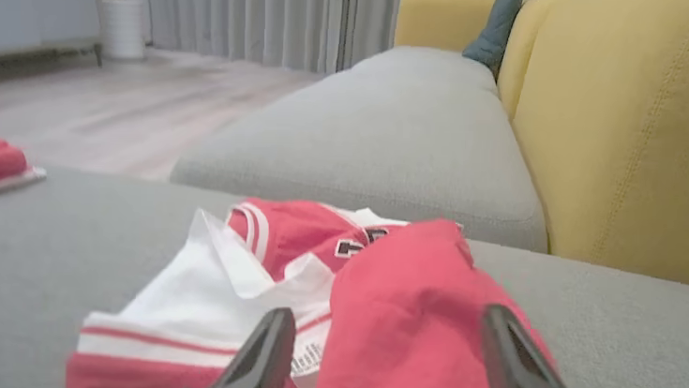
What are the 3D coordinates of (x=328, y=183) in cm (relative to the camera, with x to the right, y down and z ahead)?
(-2.1, -1.3, 64.4)

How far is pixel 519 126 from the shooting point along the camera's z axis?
4.213 feet

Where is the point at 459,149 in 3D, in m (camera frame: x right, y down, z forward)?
(0.194, -0.074, 0.790)

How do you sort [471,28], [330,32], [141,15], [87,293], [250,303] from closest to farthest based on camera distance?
[250,303] < [87,293] < [471,28] < [141,15] < [330,32]

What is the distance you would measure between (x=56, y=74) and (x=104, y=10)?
64.2 cm

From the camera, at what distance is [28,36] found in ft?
8.399

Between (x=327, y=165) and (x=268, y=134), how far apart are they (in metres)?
0.127

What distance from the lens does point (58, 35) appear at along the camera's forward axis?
8.988 feet

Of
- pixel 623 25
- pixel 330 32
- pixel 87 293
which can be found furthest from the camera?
pixel 330 32

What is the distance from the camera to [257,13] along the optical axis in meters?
3.868

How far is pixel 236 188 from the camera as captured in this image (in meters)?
0.654

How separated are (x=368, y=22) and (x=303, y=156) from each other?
10.682 ft

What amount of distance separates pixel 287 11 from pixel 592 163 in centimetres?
354.1

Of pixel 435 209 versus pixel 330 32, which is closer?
pixel 435 209

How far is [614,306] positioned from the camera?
33.1cm

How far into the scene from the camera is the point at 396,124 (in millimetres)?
866

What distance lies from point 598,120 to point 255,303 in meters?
0.530

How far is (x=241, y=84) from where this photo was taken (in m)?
3.063

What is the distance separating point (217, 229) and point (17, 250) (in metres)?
0.157

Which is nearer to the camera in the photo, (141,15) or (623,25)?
(623,25)

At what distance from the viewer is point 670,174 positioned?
1.567 feet

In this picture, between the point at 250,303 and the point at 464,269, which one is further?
the point at 250,303

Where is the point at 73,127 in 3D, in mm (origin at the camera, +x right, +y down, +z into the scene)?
(-1033, -242, 1909)
